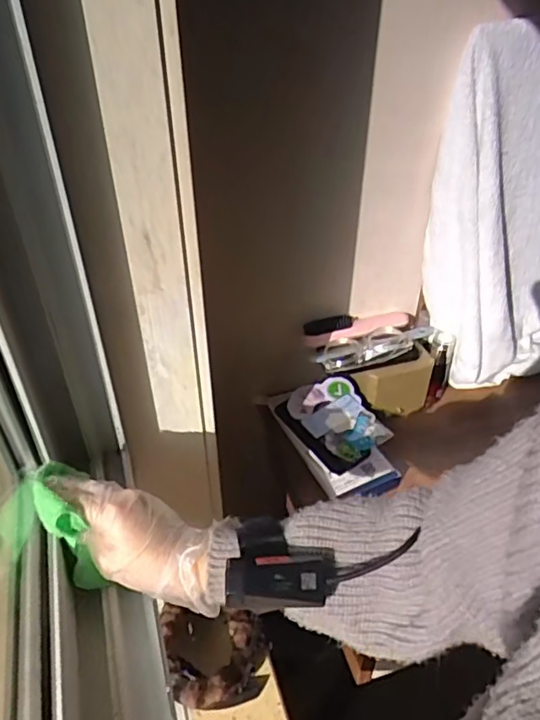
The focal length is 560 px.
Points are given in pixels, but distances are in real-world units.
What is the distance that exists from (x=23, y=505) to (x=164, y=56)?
0.37m

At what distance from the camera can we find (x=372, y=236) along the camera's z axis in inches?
34.33

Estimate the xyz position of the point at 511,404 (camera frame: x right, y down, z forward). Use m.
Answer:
(0.427, 0.078, 0.999)

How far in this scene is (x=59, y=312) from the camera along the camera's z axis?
0.49 meters

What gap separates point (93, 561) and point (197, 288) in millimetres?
259

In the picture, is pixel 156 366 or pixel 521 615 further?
pixel 156 366

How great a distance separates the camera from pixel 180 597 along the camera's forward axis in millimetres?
429

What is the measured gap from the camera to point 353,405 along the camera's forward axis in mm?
908

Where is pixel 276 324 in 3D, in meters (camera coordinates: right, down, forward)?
(0.010, -0.059, 0.935)

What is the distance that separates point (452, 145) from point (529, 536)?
0.69 metres

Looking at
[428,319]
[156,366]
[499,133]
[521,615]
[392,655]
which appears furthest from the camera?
[428,319]

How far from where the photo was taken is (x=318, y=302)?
925 mm

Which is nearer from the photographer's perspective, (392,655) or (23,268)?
(392,655)

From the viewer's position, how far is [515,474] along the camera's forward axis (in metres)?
0.32

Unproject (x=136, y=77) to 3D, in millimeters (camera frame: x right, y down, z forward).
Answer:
(-96, -204, 407)

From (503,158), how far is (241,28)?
571 millimetres

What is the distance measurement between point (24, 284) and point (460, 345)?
2.319 feet

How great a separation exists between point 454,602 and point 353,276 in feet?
2.04

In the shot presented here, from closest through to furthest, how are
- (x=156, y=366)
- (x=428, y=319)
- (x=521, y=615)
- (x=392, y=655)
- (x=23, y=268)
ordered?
(x=521, y=615)
(x=392, y=655)
(x=23, y=268)
(x=156, y=366)
(x=428, y=319)

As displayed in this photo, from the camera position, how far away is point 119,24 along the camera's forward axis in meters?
0.39

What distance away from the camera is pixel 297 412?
0.90 metres

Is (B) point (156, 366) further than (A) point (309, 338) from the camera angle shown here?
No

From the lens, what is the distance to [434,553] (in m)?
0.36
